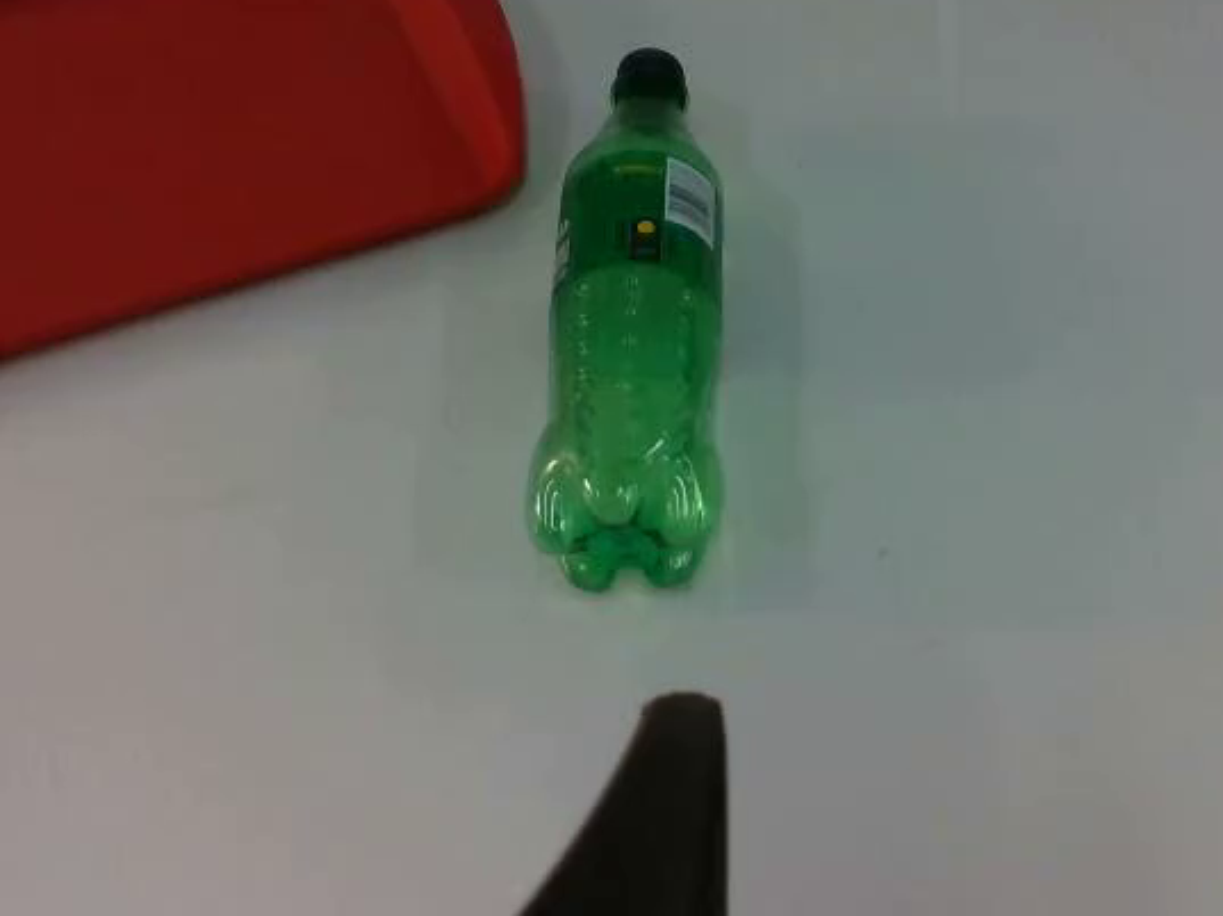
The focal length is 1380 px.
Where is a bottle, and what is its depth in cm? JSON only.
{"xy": [625, 465], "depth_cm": 42.6}
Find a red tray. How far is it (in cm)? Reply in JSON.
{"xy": [265, 85], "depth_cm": 62.2}
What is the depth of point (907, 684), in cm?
43.4
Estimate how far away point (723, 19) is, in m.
0.66
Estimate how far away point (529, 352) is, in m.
0.53
